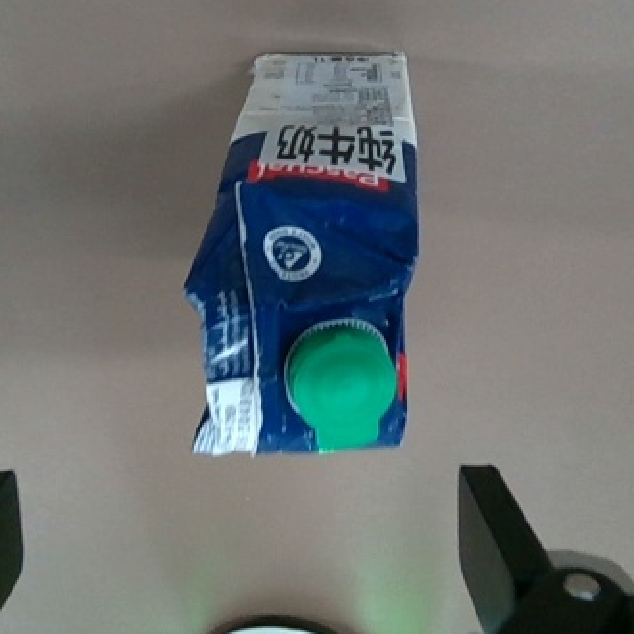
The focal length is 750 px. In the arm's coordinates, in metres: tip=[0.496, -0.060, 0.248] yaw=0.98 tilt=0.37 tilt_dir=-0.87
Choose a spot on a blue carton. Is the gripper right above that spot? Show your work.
Blue carton: pixel (298, 277)
Going straight down, the gripper lands at: (268, 336)
Error right in the image ≈ 0.007 m
Error up in the image ≈ 0.012 m
Image right, in the arm's axes = (cos(yaw), sin(yaw)) = (cos(0.98), sin(0.98)) = (0.557, 0.830)
Image up, in the arm's axes = (-sin(yaw), cos(yaw)) = (-0.830, 0.557)
Move = error right × image right + error up × image up = 0.007 × (0.557, 0.830) + 0.012 × (-0.830, 0.557) = (-0.006, 0.012) m
New position = tip + move = (0.496, -0.060) + (-0.006, 0.012) = (0.490, -0.048) m
Distance to move = √((-0.006)² + 0.012²) = 0.013 m
Lined up (within 0.02 m)? 0.013 < 0.02, so yes
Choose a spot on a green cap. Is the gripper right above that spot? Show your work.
Green cap: pixel (337, 367)
Going straight down, the gripper lands at: (268, 336)
Error right in the image ≈ 0.019 m
Error up in the image ≈ -0.009 m
Image right, in the arm's axes = (cos(yaw), sin(yaw)) = (cos(0.98), sin(0.98)) = (0.557, 0.830)
Image up, in the arm's axes = (-sin(yaw), cos(yaw)) = (-0.830, 0.557)
Move = error right × image right + error up × image up = 0.019 × (0.557, 0.830) + (-0.009) × (-0.830, 0.557) = (0.018, 0.011) m
New position = tip + move = (0.496, -0.060) + (0.018, 0.011) = (0.514, -0.049) m
Distance to move = √(0.018² + 0.011²) = 0.021 m
Lined up (within 0.02 m)? 0.021 ≥ 0.02, so no
